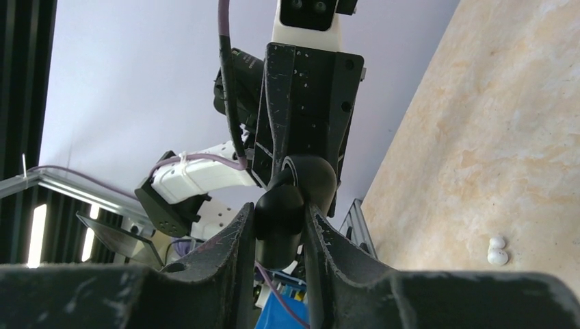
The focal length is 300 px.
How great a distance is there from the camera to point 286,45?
0.217m

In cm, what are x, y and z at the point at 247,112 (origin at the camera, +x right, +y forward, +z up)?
(-4.6, 31.8, 5.8)

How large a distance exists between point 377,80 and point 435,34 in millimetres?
165

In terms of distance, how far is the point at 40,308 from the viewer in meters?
0.031

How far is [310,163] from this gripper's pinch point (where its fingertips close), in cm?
2.7

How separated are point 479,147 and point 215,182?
36.0cm

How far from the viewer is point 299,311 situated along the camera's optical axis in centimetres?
90.4

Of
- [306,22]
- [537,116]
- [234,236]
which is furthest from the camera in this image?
[537,116]

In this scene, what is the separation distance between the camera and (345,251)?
0.086m

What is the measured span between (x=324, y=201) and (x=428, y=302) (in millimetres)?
111

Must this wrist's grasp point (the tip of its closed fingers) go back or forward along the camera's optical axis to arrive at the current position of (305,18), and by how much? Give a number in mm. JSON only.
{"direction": "forward", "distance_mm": 76}

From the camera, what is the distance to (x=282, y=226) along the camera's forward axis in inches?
5.06

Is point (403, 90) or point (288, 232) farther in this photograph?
point (403, 90)

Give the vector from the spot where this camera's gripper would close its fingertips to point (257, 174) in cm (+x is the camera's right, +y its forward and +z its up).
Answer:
(-2.1, 8.2, 1.4)

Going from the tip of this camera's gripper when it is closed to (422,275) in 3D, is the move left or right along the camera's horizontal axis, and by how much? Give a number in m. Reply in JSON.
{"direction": "right", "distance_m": 0.019}

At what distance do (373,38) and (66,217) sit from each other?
339.0 centimetres

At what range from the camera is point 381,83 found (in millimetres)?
741

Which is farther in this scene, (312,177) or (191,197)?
(191,197)

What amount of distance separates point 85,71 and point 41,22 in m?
1.651

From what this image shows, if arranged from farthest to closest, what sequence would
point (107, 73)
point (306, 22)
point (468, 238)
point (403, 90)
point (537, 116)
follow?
point (107, 73)
point (403, 90)
point (468, 238)
point (537, 116)
point (306, 22)

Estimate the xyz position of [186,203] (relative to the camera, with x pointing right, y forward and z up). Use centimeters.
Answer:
(-17.1, 48.6, -6.1)

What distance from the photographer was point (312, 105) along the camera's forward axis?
0.734ft

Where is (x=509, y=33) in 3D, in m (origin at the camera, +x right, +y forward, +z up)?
(0.309, 0.413, 0.188)

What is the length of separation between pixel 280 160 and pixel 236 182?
0.756 feet

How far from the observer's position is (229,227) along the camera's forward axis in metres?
0.106

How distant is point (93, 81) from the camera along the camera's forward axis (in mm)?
808

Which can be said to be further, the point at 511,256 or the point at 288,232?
the point at 511,256
